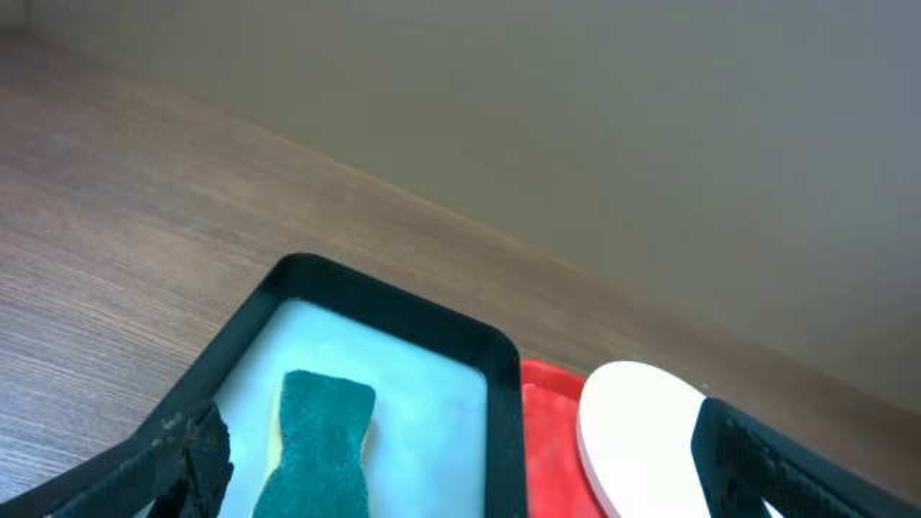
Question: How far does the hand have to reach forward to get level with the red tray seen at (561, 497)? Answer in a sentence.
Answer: Ignoring sideways offset, the red tray seen at (561, 497) is ahead of the fingertips along the approach axis by 13.9 cm.

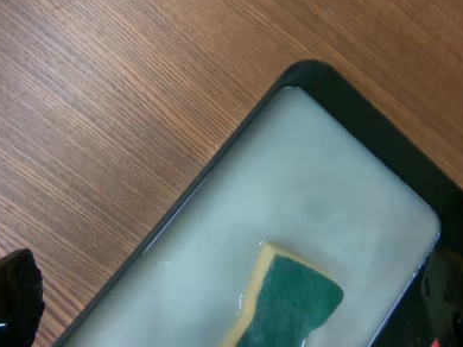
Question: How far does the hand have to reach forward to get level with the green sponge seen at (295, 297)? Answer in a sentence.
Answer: Ignoring sideways offset, the green sponge seen at (295, 297) is ahead of the fingertips along the approach axis by 10.0 cm.

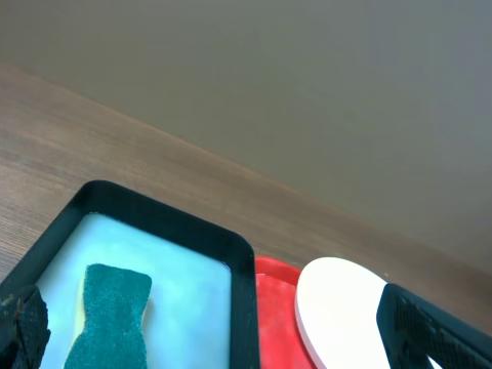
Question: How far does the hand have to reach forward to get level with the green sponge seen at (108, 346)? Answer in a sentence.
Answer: Ignoring sideways offset, the green sponge seen at (108, 346) is ahead of the fingertips along the approach axis by 8.0 cm.

